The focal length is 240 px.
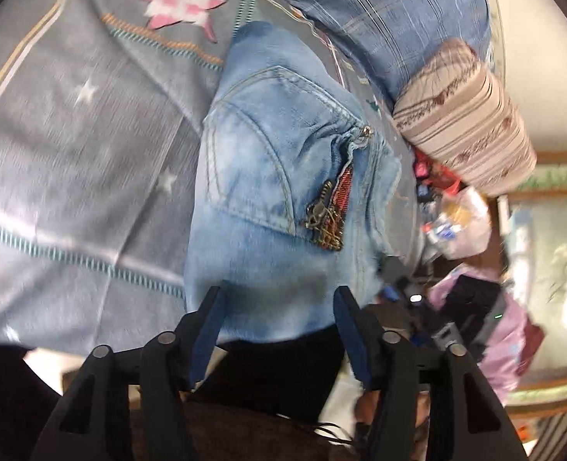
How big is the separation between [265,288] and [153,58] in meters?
0.180

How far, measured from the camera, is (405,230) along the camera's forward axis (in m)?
0.533

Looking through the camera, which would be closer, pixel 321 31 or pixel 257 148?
pixel 257 148

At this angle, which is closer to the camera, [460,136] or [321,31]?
[321,31]

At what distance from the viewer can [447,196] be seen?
679 millimetres

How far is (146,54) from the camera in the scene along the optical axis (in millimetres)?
112

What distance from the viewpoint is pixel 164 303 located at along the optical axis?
15.6cm

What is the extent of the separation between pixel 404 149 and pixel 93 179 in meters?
0.672

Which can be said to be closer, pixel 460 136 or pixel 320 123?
pixel 320 123

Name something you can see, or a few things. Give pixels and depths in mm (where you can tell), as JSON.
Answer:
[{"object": "jeans", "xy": [276, 169], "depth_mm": 140}, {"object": "grey patterned bedspread", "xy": [79, 150]}, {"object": "striped bolster", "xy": [462, 119], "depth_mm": 424}]

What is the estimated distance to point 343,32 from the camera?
0.360 meters

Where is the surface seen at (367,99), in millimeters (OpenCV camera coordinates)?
(168, -264, 405)

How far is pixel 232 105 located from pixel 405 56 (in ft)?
1.792

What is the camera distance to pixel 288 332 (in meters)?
0.148

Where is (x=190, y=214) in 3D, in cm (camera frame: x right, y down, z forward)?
(-6.9, -1.2, 16.6)

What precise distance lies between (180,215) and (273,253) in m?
0.074

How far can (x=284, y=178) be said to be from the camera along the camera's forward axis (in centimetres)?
14.3

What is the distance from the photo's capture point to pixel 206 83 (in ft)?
0.509
